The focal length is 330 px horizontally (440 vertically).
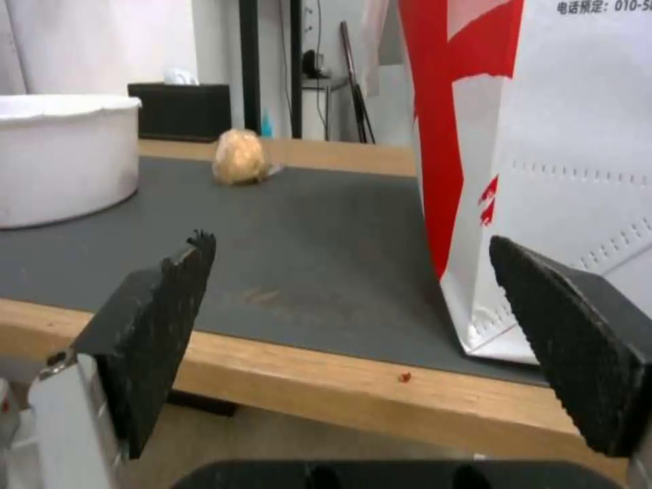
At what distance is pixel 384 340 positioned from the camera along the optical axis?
9.77 inches

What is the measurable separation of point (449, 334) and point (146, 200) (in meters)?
0.411

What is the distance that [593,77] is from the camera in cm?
17.6

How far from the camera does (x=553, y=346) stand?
0.091 metres

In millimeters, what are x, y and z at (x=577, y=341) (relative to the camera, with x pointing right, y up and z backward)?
(63, -19, -83)

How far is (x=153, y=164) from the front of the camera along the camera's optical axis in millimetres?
604

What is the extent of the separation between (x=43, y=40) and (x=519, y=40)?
1188 millimetres

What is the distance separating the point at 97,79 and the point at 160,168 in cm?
53.0

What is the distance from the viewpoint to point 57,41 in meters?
0.898

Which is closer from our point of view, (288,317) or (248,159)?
(288,317)

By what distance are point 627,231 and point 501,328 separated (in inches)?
3.19

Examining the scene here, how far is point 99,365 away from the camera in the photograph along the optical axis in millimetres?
70

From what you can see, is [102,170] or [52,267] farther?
[102,170]

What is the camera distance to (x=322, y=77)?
2.067 metres

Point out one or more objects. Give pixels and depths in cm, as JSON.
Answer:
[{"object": "wad", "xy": [239, 156], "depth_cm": 49.3}, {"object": "bag", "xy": [542, 169], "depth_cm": 19.3}]

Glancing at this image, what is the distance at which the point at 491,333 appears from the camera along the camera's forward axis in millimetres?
227

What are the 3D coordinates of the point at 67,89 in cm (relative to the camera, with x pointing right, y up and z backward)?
(-73.6, 32.3, -93.2)

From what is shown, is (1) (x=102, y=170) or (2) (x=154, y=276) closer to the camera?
(2) (x=154, y=276)
